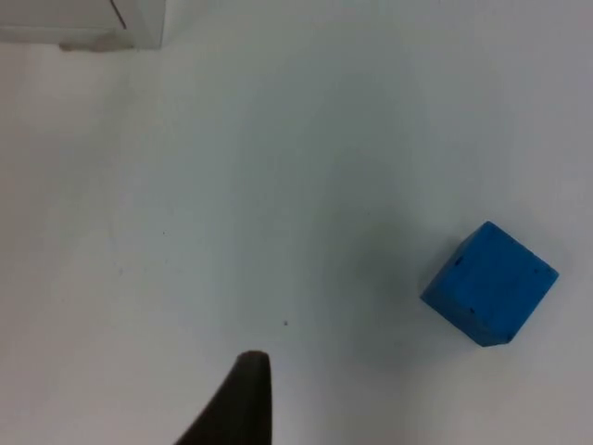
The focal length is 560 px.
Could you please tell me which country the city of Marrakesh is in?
Marrakesh is in Morocco.
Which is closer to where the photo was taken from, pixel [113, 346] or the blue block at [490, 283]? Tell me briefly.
The nearer one is the blue block at [490, 283].
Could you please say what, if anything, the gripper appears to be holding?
Nothing visible
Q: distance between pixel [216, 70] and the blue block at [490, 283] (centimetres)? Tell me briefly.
It's about 23.5 centimetres.
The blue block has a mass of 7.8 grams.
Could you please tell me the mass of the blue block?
7.8 grams
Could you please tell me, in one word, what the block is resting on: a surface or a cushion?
Surface
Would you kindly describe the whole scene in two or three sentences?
A blue block sits on a plain, pale surface, towards the right side of the view. A dark shape, probably part of the gripper, enters from the bottom edge, and part of a light-coloured object is visible in the top left corner.
